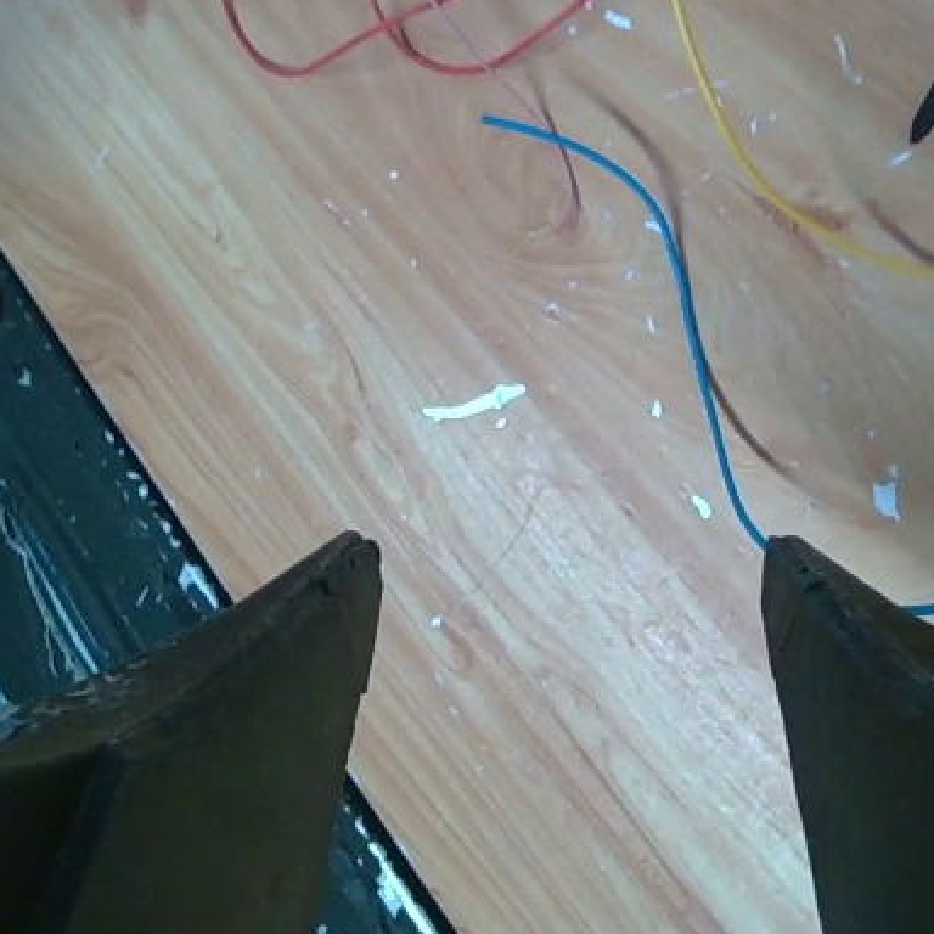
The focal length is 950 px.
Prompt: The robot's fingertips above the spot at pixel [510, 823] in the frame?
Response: Yes

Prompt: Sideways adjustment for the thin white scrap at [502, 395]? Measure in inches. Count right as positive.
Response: -0.5

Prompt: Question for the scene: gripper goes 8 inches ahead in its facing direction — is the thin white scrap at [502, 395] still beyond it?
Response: No

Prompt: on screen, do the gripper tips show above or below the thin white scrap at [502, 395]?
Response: Below

